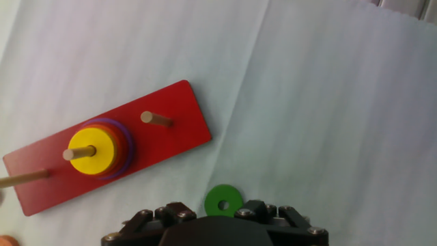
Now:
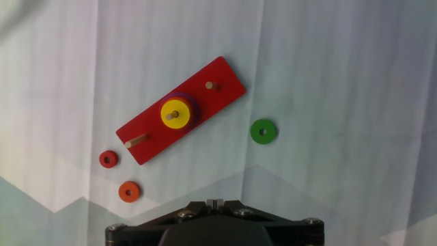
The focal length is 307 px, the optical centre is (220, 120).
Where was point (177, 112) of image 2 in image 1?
[94, 148]
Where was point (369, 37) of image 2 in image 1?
[399, 101]
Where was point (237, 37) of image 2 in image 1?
[215, 60]
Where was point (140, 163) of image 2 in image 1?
[27, 213]
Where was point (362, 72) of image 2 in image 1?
[381, 148]
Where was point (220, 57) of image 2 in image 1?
[184, 81]
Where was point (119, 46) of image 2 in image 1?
[43, 35]
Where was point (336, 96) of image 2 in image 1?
[339, 174]
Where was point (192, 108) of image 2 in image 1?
[123, 146]
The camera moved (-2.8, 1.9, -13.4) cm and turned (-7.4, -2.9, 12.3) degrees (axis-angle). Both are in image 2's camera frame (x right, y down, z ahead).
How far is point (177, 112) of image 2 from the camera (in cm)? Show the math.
Same point in image 1: (94, 148)
Lens distortion: small
With the camera's turn undone = (94, 148) rotated by (7.4, 2.9, -12.3) degrees = (117, 132)
Shift in x = 117 − 177 = -60 px
Pixels from centre = 117 − 220 = -103 px
Depth = (focal length × move right − pixels from centre × move ahead) / shift = (307 × (-2.8) − (-103) × (-13.4)) / (-60) = (-859.6 − 1380.2) / (-60) = -2239.8 / (-60) = 37.3 cm
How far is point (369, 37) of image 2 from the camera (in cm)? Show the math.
Same point in image 1: (399, 101)
Lens distortion: small
With the camera's turn undone = (399, 101) rotated by (7.4, 2.9, -12.3) degrees = (412, 18)
Shift in x = 412 − 369 = 43 px
Pixels from centre = 412 − 220 = 192 px
Depth = (focal length × move right − pixels from centre × move ahead) / shift = (307 × (-2.8) − 192 × (-13.4)) / 43 = (-859.6 − (-2572.8)) / 43 = 1713.2 / 43 = 39.8 cm
